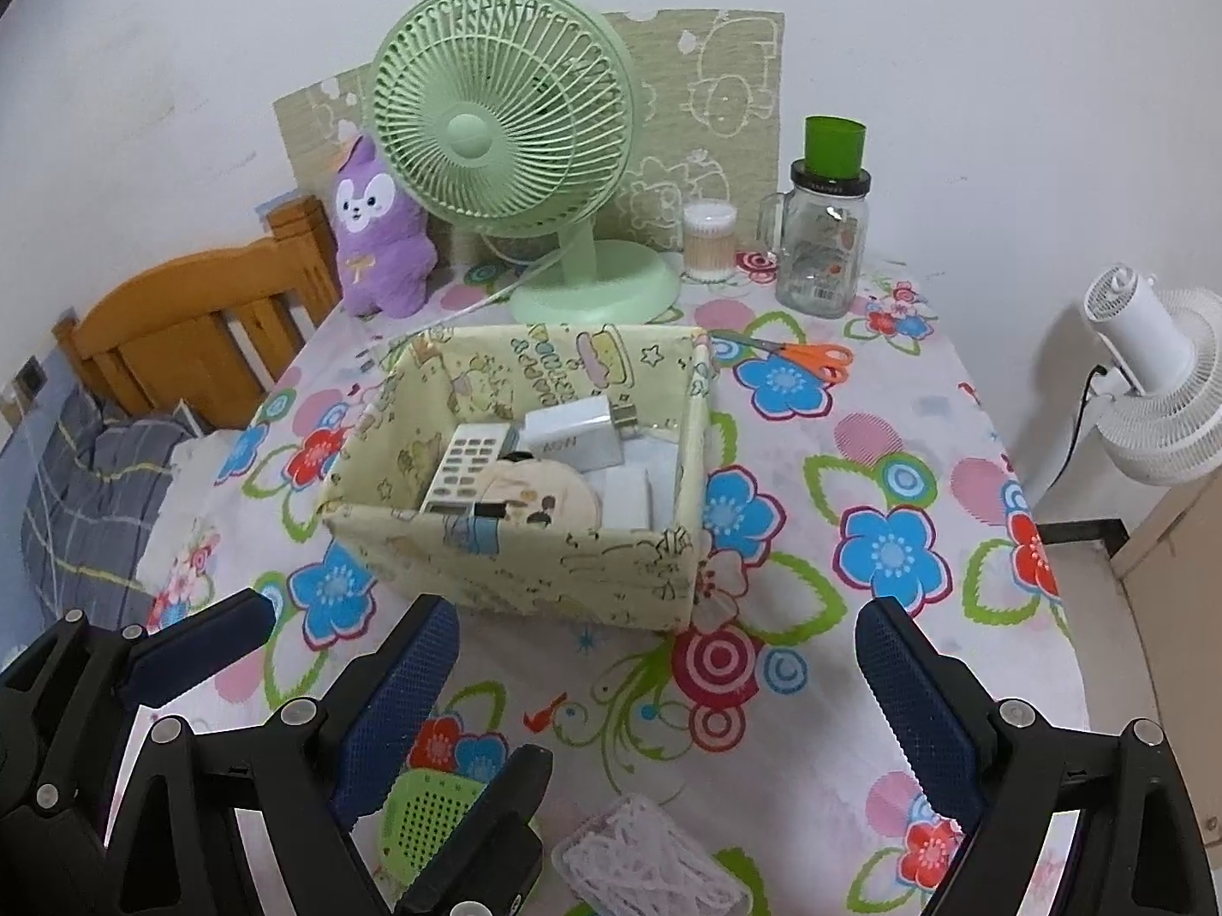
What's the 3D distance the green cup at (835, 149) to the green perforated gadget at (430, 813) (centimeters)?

About 53.2 cm.

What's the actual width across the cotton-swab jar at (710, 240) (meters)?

0.053 m

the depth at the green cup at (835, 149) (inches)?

About 14.2 in.

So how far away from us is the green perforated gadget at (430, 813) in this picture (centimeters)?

The camera is 21.0 cm from the green perforated gadget at (430, 813).

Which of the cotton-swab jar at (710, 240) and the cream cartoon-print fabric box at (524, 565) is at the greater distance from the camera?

The cotton-swab jar is deeper.

